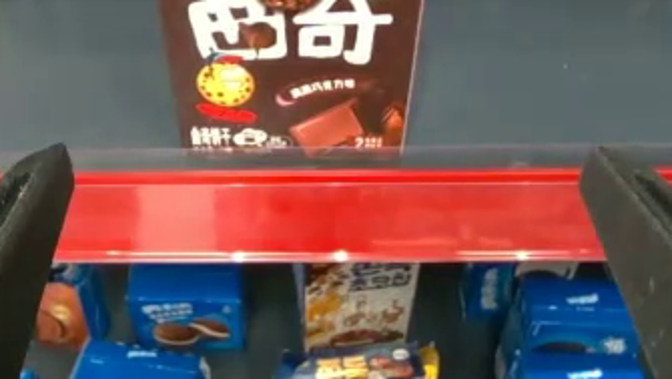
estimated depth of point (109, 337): 65.5 cm.
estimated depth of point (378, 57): 24.2 cm.
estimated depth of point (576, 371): 52.9 cm.
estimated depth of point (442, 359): 67.6 cm.
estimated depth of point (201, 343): 64.4 cm.
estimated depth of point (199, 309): 61.1 cm.
